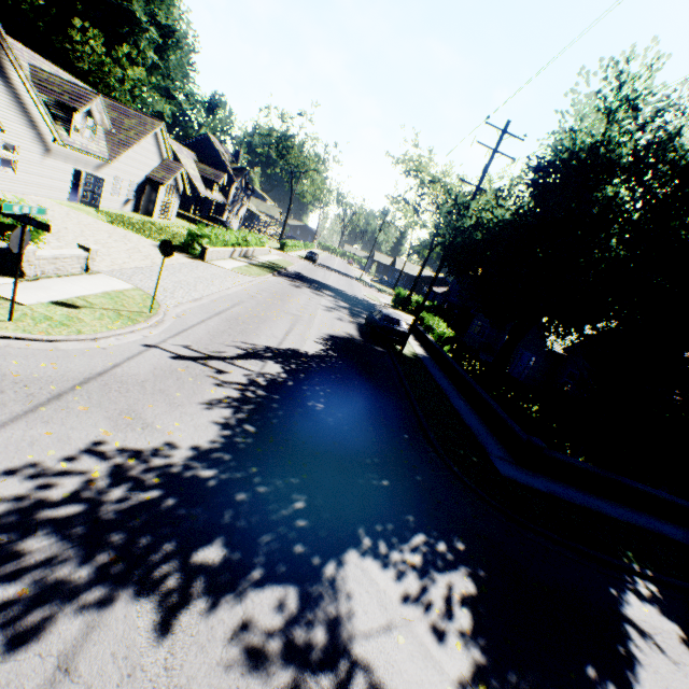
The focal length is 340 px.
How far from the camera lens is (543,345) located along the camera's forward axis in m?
26.1

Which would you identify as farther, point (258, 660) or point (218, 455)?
point (218, 455)

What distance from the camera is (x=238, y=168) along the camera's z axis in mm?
51344

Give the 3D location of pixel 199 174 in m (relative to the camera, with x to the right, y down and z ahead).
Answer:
(-18.45, -21.61, 43.91)

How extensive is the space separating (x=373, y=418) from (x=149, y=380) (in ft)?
19.4

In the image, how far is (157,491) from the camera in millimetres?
4973

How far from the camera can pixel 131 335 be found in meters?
9.06

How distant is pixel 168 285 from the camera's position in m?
14.1

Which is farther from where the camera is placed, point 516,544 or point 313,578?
point 516,544

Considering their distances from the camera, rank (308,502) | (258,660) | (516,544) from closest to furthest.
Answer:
(258,660), (308,502), (516,544)

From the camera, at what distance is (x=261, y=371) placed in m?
10.1

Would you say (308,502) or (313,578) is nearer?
(313,578)

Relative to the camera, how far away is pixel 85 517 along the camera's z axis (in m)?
4.23

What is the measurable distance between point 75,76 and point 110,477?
76.8 m

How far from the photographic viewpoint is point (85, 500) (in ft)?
14.5

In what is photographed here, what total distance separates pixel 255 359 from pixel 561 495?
9.96 m

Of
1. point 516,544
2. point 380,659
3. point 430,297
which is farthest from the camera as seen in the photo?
point 430,297

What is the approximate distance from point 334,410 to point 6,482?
21.7 ft

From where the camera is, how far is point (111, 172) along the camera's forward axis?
25641 millimetres

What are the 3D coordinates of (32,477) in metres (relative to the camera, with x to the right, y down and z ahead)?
(-4.01, 1.71, 4.44)

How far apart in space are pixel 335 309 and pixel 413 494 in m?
18.2

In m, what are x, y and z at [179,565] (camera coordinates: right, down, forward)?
(-1.99, 2.66, 4.14)

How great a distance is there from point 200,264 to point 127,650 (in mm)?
20322
